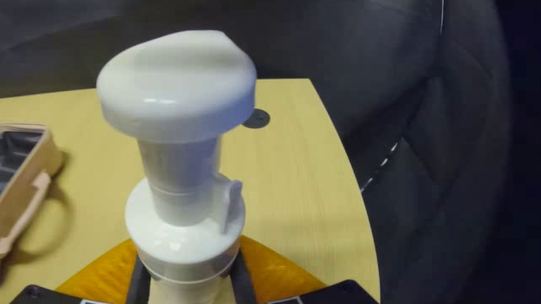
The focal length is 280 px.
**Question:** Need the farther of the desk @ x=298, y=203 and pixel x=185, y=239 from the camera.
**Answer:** the desk @ x=298, y=203

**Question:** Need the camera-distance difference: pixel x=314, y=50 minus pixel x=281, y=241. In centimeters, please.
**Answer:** roughly 29.5 cm

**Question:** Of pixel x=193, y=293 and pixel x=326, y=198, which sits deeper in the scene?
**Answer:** pixel x=326, y=198

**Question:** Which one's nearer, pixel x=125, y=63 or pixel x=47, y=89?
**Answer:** pixel x=125, y=63

